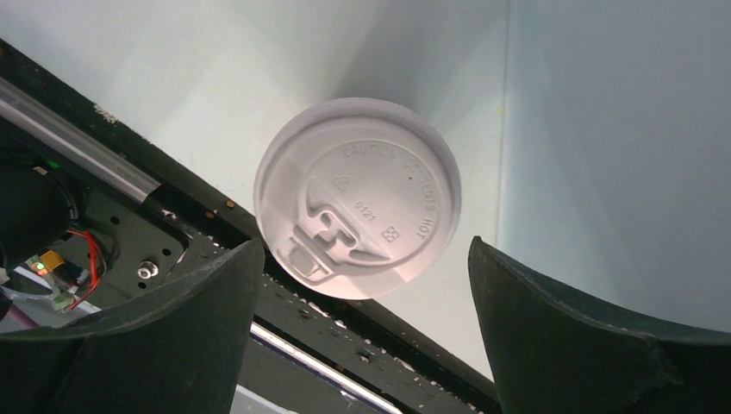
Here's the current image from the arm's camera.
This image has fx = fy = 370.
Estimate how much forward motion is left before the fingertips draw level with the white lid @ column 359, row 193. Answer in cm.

About 1.7 centimeters, forward only.

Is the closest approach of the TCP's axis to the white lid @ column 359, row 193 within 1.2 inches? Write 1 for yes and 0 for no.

1

